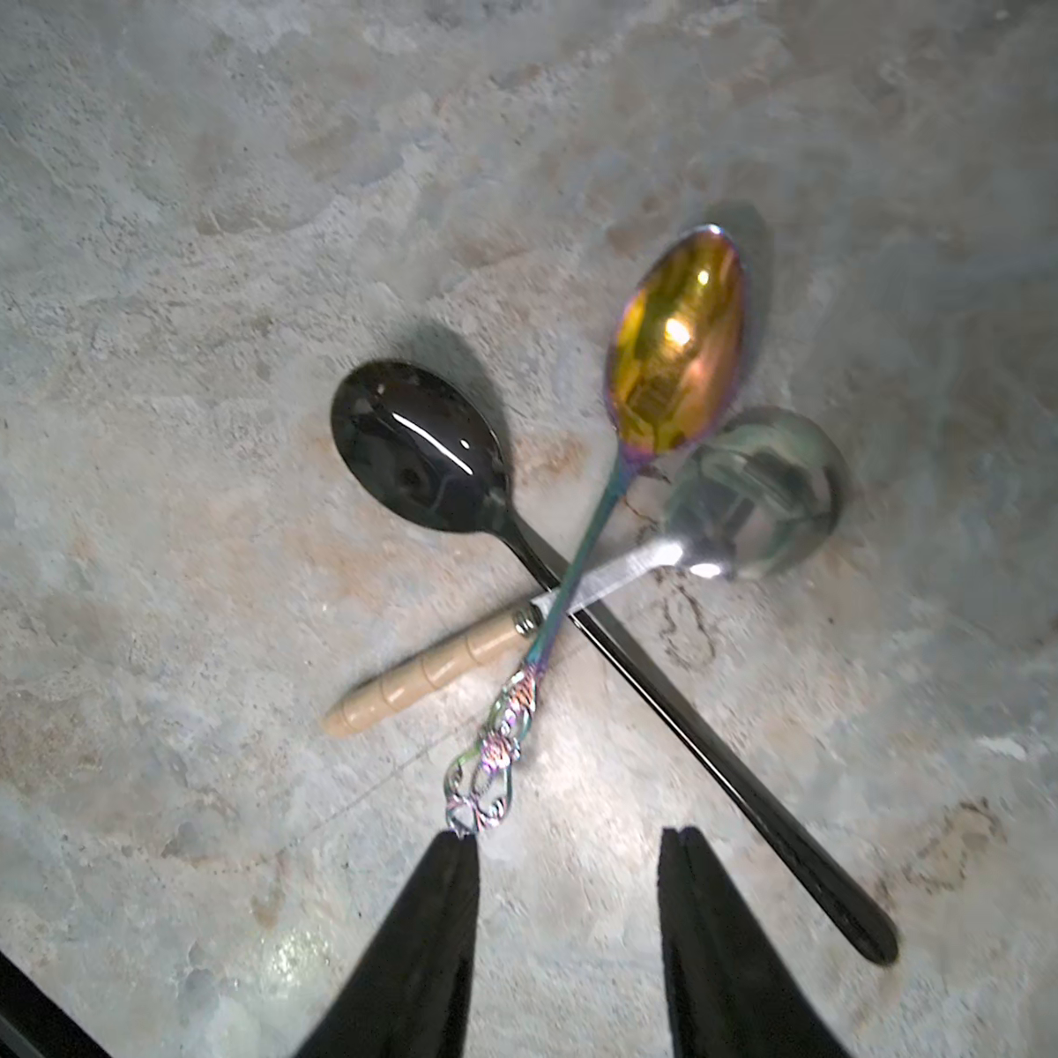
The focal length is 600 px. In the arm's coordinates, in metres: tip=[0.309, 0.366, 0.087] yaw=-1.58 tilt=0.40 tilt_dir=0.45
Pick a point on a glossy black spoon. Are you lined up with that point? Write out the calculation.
Glossy black spoon: pixel (427, 450)
Spot straight below the gripper: (606, 678)
Gap right in the picture ≈ -0.050 m
Gap up in the picture ≈ 0.062 m
Picture right, in the arm's axes = (cos(yaw), sin(yaw)) = (cos(-1.58), sin(-1.58)) = (-0.009, -1.000)
Picture up, in the arm's axes = (-sin(yaw), cos(yaw)) = (1.000, -0.009)
Move = gap right × picture right + gap up × picture up = -0.050 × (-0.009, -1.000) + 0.062 × (1.000, -0.009) = (0.062, 0.049) m
Target = tip + move = (0.309, 0.366) + (0.062, 0.049) = (0.371, 0.415) m
Distance to move = √(0.062² + 0.049²) = 0.079 m
Lined up (within 0.02 m)? 0.079 ≥ 0.02, so no
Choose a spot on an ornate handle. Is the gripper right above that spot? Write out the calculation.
Ornate handle: pixel (505, 726)
Spot straight below the gripper: (606, 678)
Gap right in the picture ≈ -0.031 m
Gap up in the picture ≈ -0.015 m
Picture right, in the arm's axes = (cos(yaw), sin(yaw)) = (cos(-1.58), sin(-1.58)) = (-0.009, -1.000)
Picture up, in the arm's axes = (-sin(yaw), cos(yaw)) = (1.000, -0.009)
Move = gap right × picture right + gap up × picture up = -0.031 × (-0.009, -1.000) + (-0.015) × (1.000, -0.009) = (-0.015, 0.031) m
Target = tip + move = (0.309, 0.366) + (-0.015, 0.031) = (0.294, 0.397) m
Distance to move = √((-0.015)² + 0.031²) = 0.034 m
Lined up (within 0.02 m)? 0.034 ≥ 0.02, so no
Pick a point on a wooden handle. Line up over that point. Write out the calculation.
Wooden handle: pixel (427, 674)
Spot straight below the gripper: (606, 678)
Gap right in the picture ≈ -0.054 m
Gap up in the picture ≈ 0.000 m
Picture right, in the arm's axes = (cos(yaw), sin(yaw)) = (cos(-1.58), sin(-1.58)) = (-0.009, -1.000)
Picture up, in the arm's axes = (-sin(yaw), cos(yaw)) = (1.000, -0.009)
Move = gap right × picture right + gap up × picture up = -0.054 × (-0.009, -1.000) + 0.000 × (1.000, -0.009) = (0.000, 0.054) m
Target = tip + move = (0.309, 0.366) + (0.000, 0.054) = (0.309, 0.420) m
Distance to move = √(0.000² + 0.054²) = 0.054 m
Already lined up (within 0.02 m)? 0.054 ≥ 0.02, so no
